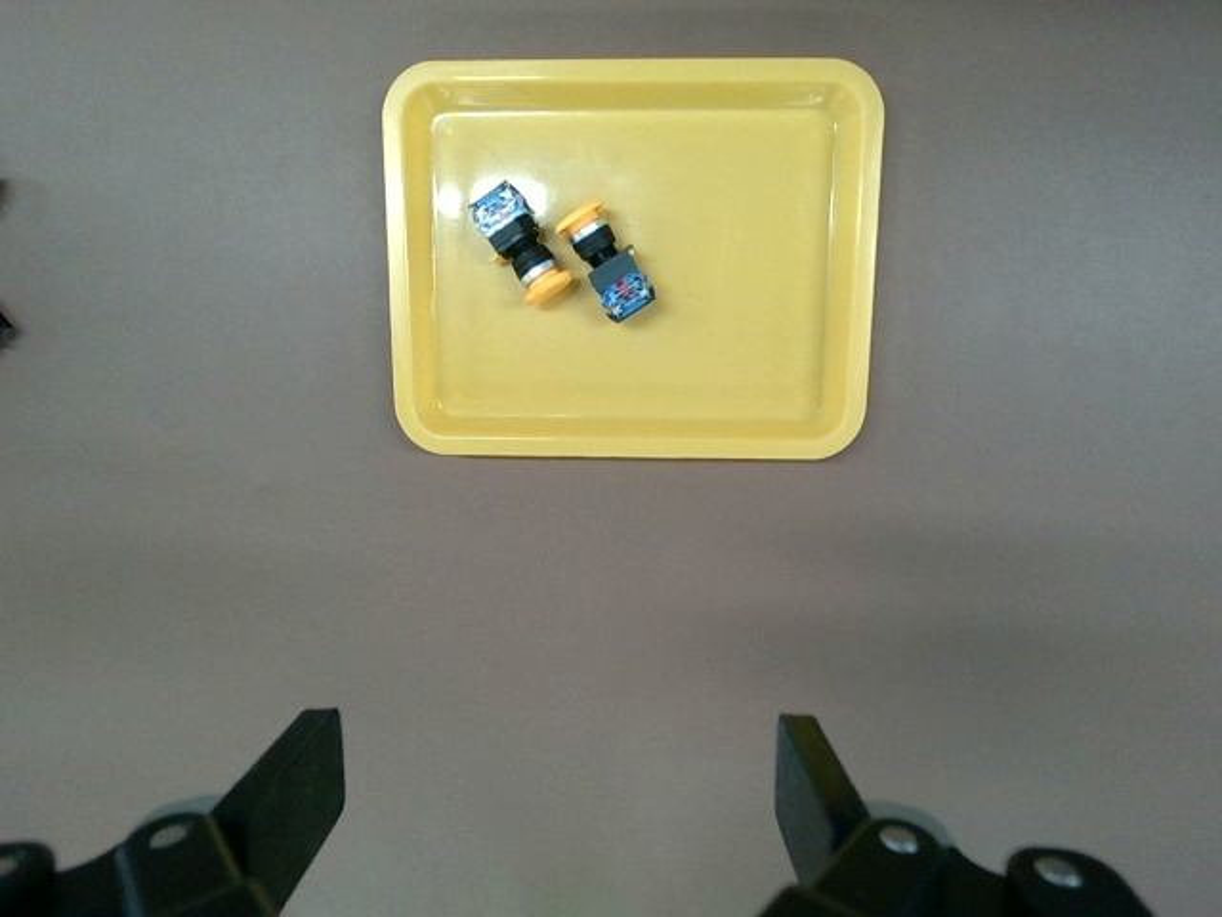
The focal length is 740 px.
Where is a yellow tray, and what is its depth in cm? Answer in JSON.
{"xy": [732, 170], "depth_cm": 51.6}
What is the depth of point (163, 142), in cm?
53.0
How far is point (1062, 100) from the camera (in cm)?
49.8
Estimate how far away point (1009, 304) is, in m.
0.521
